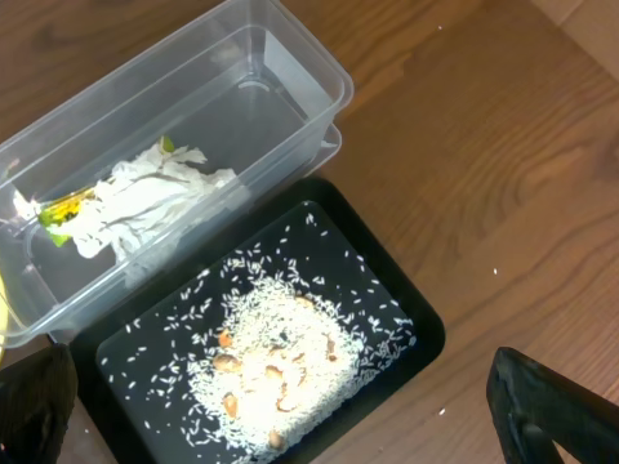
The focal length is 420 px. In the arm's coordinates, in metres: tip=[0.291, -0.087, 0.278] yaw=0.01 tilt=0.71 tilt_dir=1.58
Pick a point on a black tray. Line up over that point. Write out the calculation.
Black tray: at (312, 195)
Spot straight below the gripper: (277, 360)
Error right in the picture ~ 0.034 m
Error up in the picture ~ 0.154 m
Picture right, in the arm's axes = (cos(yaw), sin(yaw)) = (cos(0.01), sin(0.01)) = (1.000, 0.010)
Picture up, in the arm's axes = (-sin(yaw), cos(yaw)) = (-0.010, 1.000)
Move = error right * picture right + error up * picture up = 0.034 * (1.000, 0.010) + 0.154 * (-0.010, 1.000) = (0.032, 0.154) m
Target = tip + move = (0.291, -0.087) + (0.032, 0.154) = (0.323, 0.067) m
Length of the move = sqrt(0.032**2 + 0.154**2) = 0.157 m
Lined up already (within 0.02 m)? 0.157 >= 0.02, so no
